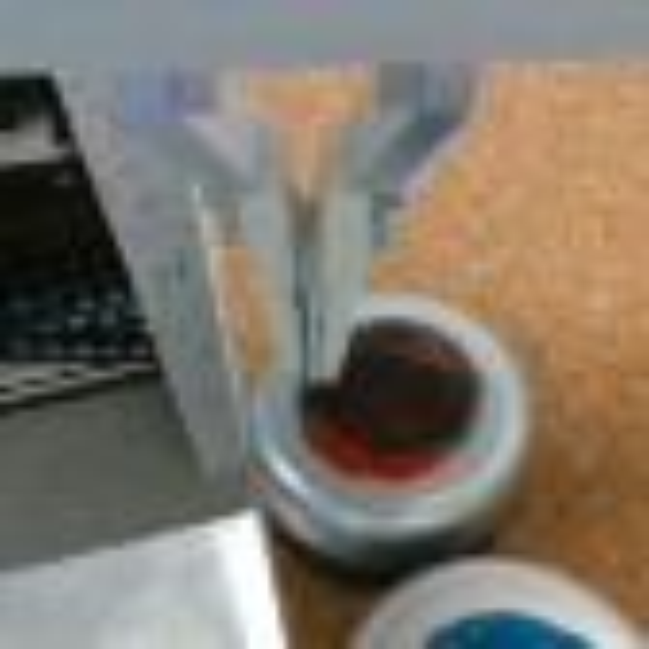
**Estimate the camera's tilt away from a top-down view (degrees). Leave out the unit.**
37

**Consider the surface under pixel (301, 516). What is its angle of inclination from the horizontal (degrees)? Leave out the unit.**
77

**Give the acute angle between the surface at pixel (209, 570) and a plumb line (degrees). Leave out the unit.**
89

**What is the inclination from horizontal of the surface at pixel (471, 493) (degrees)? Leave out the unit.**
39

